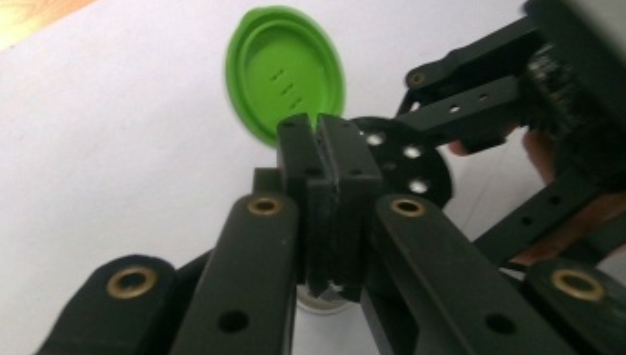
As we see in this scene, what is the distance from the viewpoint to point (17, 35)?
27.0 centimetres

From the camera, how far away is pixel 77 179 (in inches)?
7.98

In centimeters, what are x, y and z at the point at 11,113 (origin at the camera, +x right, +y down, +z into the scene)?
(-17.4, -3.7, 21.5)

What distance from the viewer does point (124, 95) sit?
23.5 cm

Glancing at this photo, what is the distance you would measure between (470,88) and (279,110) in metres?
0.087

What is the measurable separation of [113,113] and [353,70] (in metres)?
0.163

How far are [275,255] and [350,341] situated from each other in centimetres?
14.0

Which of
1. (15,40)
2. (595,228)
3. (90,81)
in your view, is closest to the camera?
(595,228)

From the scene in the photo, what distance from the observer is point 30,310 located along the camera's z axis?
0.548 feet

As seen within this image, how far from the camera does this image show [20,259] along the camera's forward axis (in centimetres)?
17.7

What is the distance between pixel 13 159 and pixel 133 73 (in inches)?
3.38

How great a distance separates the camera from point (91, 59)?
24.5 cm

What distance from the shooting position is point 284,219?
75 mm

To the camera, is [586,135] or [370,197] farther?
[586,135]

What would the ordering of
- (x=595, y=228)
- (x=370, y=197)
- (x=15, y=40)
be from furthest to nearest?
(x=15, y=40) → (x=595, y=228) → (x=370, y=197)

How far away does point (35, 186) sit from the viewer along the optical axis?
0.643ft

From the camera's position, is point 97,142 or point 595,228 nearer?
point 595,228

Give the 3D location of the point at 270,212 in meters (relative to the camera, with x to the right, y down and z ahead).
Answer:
(-0.009, 0.007, 0.077)

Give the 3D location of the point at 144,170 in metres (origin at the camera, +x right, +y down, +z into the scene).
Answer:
(-0.094, -0.004, 0.213)

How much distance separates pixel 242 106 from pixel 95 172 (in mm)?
144

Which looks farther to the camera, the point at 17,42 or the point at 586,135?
the point at 17,42

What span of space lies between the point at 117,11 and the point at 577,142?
11.15 inches

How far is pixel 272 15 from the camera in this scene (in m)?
0.106
